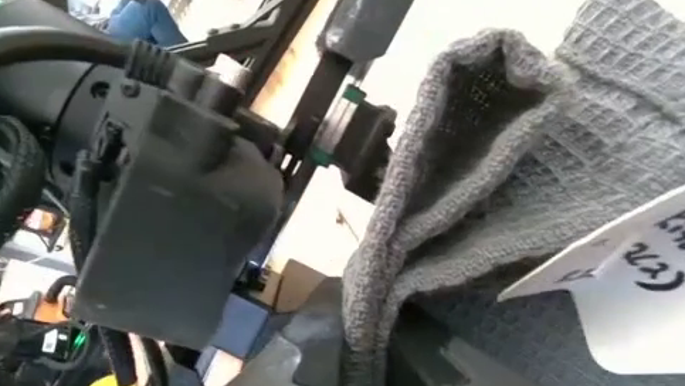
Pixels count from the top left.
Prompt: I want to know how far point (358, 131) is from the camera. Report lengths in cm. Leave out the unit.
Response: 15.0

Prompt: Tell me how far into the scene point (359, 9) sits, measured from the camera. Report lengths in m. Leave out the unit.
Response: 0.136

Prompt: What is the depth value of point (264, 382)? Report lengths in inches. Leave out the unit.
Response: 2.2

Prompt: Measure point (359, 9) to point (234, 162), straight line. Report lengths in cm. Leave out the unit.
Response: 6.4

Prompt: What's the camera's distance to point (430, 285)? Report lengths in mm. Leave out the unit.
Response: 93

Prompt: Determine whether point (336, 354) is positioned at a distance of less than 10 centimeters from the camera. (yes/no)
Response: yes

